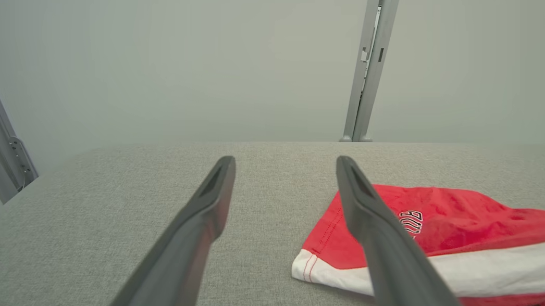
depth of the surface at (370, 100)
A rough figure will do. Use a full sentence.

In camera coordinates, the surface at (370, 100) has a depth of 73 cm.

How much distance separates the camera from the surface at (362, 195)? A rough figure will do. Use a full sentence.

The depth at the surface at (362, 195) is 8 cm.

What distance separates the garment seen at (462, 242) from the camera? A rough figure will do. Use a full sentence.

From the lens, the garment seen at (462, 242) is about 21 cm away.

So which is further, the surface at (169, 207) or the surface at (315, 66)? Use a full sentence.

When the surface at (169, 207) and the surface at (315, 66) are compared by camera distance, the farther is the surface at (315, 66).

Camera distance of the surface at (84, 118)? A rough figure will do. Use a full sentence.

The distance from the camera to the surface at (84, 118) is 70 cm.

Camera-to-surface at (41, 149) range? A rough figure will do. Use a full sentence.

Judging by eye, the surface at (41, 149) is 74 cm from the camera.

